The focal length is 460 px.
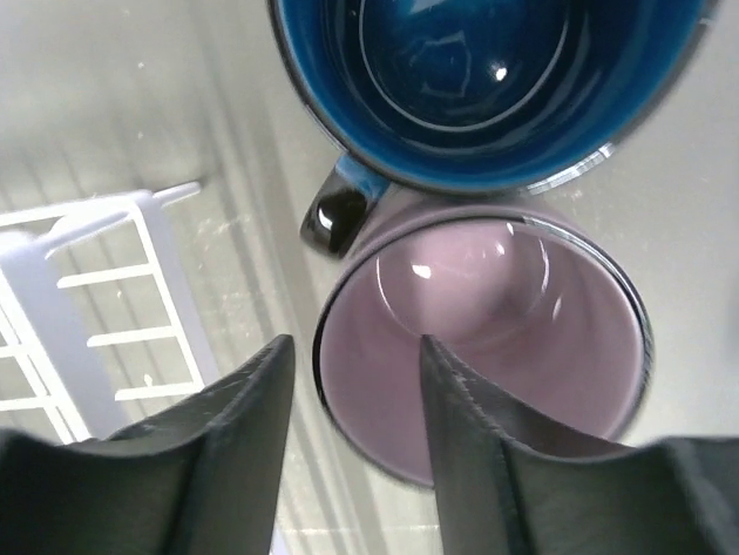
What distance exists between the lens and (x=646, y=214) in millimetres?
183

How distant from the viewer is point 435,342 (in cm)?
13.4

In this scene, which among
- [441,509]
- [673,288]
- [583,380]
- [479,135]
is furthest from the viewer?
[673,288]

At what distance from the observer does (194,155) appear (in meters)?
0.20

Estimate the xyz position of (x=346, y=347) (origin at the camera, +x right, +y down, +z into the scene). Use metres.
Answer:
(-0.007, 0.022, 0.146)

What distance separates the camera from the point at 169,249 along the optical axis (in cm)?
16.0

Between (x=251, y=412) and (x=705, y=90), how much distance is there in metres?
0.19

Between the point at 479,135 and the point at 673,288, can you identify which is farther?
the point at 673,288

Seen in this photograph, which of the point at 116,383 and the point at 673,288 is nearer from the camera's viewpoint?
the point at 673,288

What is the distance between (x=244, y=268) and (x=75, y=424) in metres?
0.11

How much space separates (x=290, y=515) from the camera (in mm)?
272

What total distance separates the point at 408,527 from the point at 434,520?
1.6 centimetres

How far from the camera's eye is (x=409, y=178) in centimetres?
10.7

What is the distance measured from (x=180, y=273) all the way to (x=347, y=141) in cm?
9.2

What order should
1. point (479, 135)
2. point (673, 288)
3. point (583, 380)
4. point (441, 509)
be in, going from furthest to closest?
point (673, 288) > point (479, 135) > point (583, 380) > point (441, 509)

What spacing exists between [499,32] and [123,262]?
191 mm

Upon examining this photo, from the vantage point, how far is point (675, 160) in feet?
0.57

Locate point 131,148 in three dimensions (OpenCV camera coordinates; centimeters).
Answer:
(-10.3, -5.6, 19.7)

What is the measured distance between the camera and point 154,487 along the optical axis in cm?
4.9

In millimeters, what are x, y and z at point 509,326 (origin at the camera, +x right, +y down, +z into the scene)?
(61, 21, 200)

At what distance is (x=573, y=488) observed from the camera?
4.7 cm

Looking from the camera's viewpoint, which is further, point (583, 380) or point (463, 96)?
point (463, 96)

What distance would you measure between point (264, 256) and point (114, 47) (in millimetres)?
102
